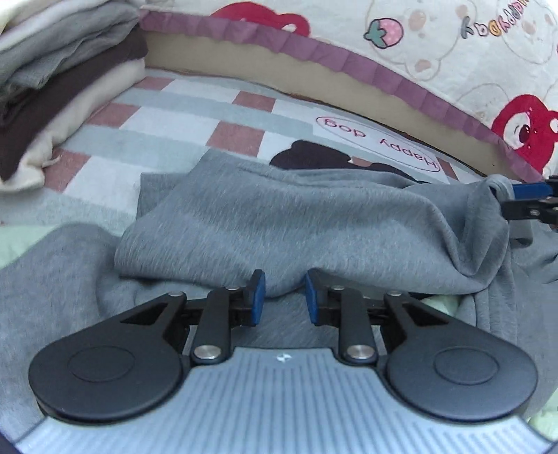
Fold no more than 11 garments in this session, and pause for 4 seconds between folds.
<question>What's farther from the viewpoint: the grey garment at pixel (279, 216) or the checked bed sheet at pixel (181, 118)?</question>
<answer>checked bed sheet</answer>
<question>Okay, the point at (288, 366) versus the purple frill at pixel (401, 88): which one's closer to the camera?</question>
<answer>point at (288, 366)</answer>
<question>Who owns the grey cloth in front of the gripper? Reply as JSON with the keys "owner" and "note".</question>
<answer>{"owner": null, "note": "The photo can't show who owns the cloth."}</answer>
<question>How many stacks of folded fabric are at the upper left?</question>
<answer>One stack</answer>
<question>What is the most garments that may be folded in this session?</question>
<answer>At most 11 garments may be folded in this session.</answer>
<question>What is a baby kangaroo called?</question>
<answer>A joey</answer>
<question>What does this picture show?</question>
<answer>A black gripper with blue tips is in front of grey cloth on a checked sheet, with a stack of folded fabric on the left and a cartoon-print cloth with a purple frill behind.</answer>
